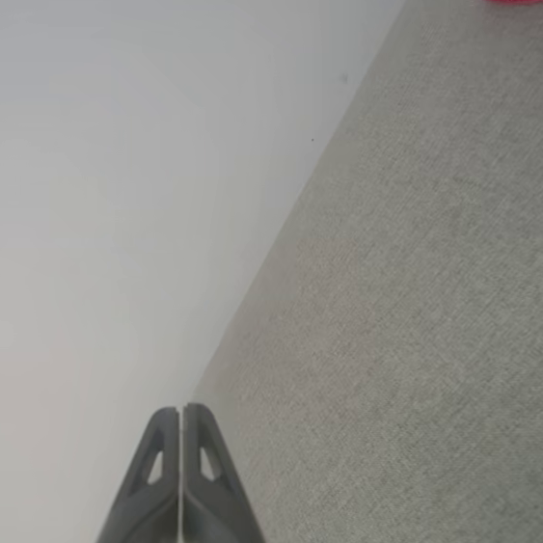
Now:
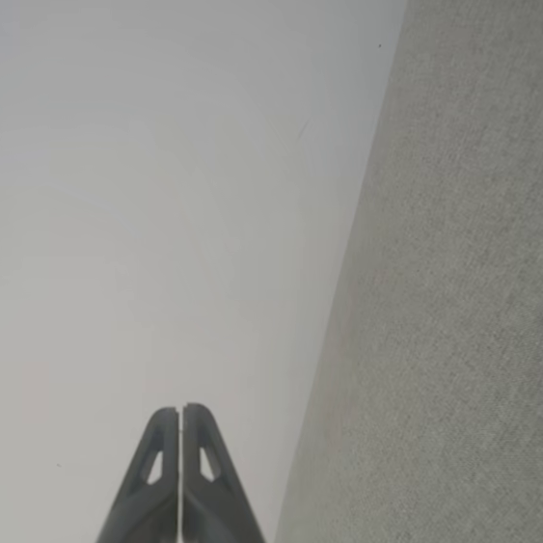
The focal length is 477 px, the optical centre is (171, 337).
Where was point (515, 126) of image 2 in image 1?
[394, 253]
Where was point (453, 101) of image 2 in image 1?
[356, 214]
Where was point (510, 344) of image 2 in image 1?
[349, 424]
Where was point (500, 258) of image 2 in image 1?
[358, 353]
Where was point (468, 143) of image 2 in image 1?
[358, 252]
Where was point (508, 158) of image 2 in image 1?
[383, 276]
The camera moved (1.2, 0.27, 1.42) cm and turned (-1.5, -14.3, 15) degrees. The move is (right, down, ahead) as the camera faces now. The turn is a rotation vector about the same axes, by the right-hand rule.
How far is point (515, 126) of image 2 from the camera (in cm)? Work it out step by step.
Match in image 1: (394, 253)
Lens distortion: too large to triangulate
Depth ≈ 18.7 cm
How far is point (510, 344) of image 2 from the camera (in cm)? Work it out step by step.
Match in image 1: (349, 424)
Lens distortion: small
With the camera's turn undone = (349, 424) rotated by (1.5, 14.3, -15) degrees = (518, 350)
Parallax in x = 518 − 510 = 8 px, too small to triangulate
Depth ≈ 18.4 cm
